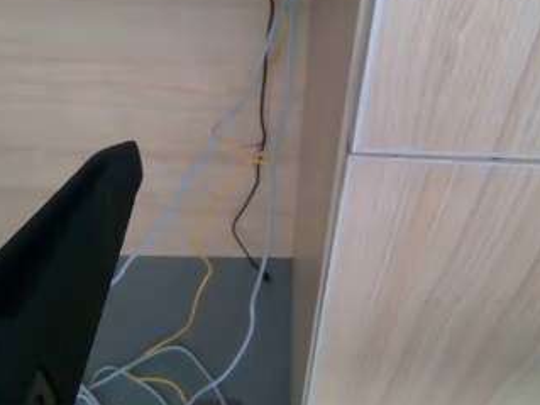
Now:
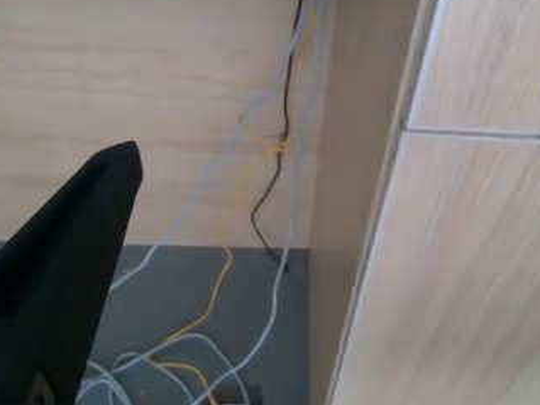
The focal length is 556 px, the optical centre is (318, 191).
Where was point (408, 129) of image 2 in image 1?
[354, 152]
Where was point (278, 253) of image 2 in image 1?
[258, 263]
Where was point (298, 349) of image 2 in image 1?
[280, 361]
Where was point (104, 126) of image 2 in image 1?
[80, 137]
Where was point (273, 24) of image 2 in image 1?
[245, 33]
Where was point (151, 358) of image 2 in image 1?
[130, 372]
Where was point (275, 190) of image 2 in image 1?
[254, 200]
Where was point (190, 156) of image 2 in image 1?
[167, 166]
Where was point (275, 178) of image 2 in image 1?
[254, 188]
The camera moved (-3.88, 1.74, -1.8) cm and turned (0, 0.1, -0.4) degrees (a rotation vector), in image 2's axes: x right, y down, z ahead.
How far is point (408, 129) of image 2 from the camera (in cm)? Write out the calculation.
In image 1: (354, 152)
Lens distortion: small
Without the rotation = (354, 152) rotated by (0, -0.1, 0.4) degrees = (353, 152)
Disparity in x = 353 − 408 = -55 px
Pixels from centre = 353 − 318 = 35 px
Depth = (focal length × move right − pixels from centre × move ahead) / disparity = (556 × (-3.88) − 35 × (-1.8)) / (-55) = (-2157.28 − (-63)) / (-55) = -2094.28 / (-55) = 38.1 cm
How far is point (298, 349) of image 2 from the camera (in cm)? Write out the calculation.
In image 1: (280, 361)
Lens distortion: small
Without the rotation = (280, 361) rotated by (0, -0.1, 0.4) degrees = (278, 361)
Disparity in x = 278 − 298 = -20 px
Pixels from centre = 278 − 318 = -40 px
Depth = (focal length × move right − pixels from centre × move ahead) / disparity = (556 × (-3.88) − (-40) × (-1.8)) / (-20) = (-2157.28 − 72) / (-20) = -2229.28 / (-20) = 111.5 cm
